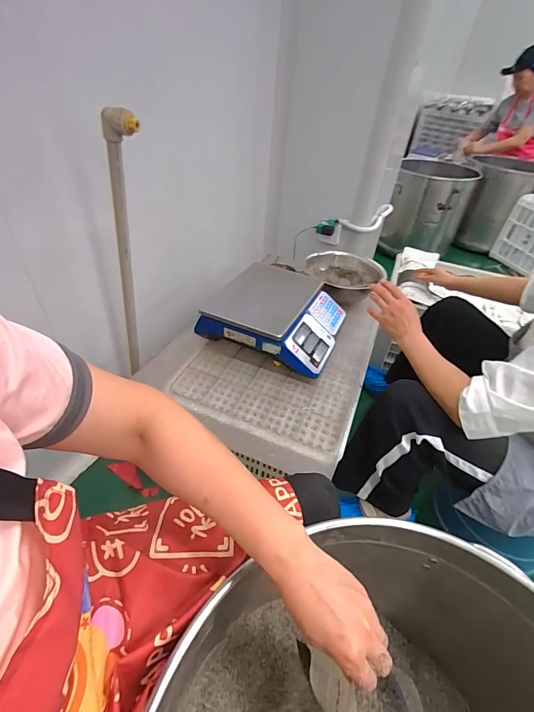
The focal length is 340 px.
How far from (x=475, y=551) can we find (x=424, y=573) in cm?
9.5

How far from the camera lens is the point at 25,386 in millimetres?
246

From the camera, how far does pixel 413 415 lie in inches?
26.06

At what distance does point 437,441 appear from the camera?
0.622m

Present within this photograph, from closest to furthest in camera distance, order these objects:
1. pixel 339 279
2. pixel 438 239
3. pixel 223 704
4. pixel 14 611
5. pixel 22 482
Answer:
pixel 14 611, pixel 22 482, pixel 223 704, pixel 339 279, pixel 438 239

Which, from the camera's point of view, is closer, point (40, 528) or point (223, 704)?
point (40, 528)

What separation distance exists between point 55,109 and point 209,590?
78.3cm

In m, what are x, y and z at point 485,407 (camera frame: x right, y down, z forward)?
(0.353, 0.083, 0.553)

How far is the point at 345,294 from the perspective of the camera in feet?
3.257

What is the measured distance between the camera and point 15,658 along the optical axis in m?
0.171

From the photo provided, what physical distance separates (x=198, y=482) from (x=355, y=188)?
1247 millimetres

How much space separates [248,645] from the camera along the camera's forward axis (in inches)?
20.30

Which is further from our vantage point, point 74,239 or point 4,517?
point 74,239

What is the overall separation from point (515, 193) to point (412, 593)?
2.152 m

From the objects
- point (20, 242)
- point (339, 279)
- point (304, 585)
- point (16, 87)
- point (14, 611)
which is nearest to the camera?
point (14, 611)

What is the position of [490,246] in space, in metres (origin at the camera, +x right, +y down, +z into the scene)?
(1.358, -0.666, 2.077)

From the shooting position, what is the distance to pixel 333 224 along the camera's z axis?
1316 mm

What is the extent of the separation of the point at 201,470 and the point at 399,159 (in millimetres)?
2074

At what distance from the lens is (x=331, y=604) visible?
295 millimetres

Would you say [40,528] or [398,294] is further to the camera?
[398,294]

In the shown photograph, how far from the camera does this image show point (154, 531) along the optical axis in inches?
16.64

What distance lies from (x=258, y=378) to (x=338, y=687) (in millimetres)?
548

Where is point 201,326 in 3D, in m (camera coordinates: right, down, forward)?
(-0.157, -0.071, 0.826)
